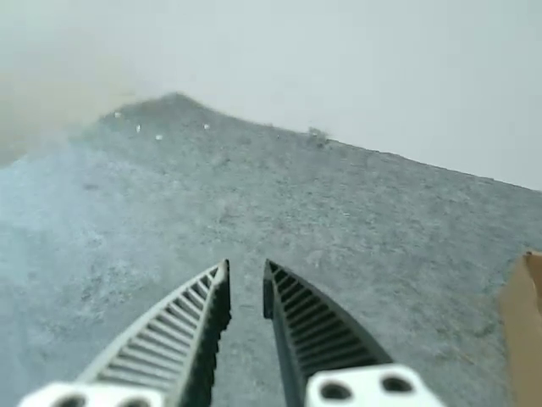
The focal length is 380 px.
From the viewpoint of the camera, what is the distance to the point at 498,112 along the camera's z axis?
0.41 meters

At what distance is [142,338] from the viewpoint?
0.304 feet

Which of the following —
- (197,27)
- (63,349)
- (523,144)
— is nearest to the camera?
(63,349)

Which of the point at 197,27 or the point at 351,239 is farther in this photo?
the point at 197,27

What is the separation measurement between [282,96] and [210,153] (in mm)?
129

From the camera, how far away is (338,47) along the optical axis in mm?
453

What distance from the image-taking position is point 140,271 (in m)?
0.32

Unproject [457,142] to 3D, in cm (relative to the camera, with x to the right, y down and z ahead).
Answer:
(21.9, -7.4, 44.7)

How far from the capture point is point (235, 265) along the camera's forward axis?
324 mm

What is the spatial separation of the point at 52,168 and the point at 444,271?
43.2cm

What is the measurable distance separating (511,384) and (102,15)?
679mm

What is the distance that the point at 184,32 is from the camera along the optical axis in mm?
541

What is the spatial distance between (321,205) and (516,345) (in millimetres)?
204

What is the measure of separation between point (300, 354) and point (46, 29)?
0.79 m

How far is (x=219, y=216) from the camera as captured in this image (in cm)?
37.9

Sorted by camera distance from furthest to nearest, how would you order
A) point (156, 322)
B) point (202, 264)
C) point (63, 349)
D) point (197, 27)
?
point (197, 27) → point (202, 264) → point (63, 349) → point (156, 322)

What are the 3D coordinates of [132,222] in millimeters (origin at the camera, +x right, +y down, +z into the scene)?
(-132, 16, 368)

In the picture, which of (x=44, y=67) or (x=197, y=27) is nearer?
(x=197, y=27)

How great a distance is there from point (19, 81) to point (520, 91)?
88.1cm

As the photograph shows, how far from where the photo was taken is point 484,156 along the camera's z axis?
0.44m

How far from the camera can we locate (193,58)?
0.56m

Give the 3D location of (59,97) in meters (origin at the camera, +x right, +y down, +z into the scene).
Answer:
(-0.415, -0.213, 0.757)

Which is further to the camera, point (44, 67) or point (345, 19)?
point (44, 67)
